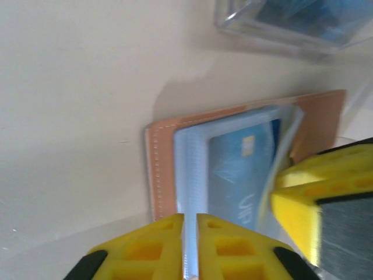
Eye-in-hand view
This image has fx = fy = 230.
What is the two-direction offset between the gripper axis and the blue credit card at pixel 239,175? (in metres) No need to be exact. right: 0.03; up: 0.00
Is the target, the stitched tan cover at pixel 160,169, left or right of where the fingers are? left
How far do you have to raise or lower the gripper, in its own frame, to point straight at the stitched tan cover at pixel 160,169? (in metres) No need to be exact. up: 0.01
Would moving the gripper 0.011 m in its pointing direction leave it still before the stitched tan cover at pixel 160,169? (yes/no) Yes.
